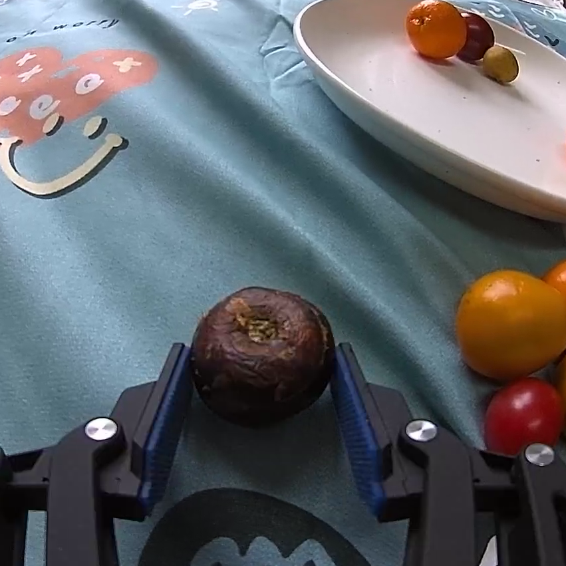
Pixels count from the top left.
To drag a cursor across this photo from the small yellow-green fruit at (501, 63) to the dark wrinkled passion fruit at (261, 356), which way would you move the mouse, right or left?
left

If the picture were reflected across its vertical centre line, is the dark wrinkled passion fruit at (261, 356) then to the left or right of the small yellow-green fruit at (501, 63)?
right

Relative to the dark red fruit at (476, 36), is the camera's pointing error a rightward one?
no

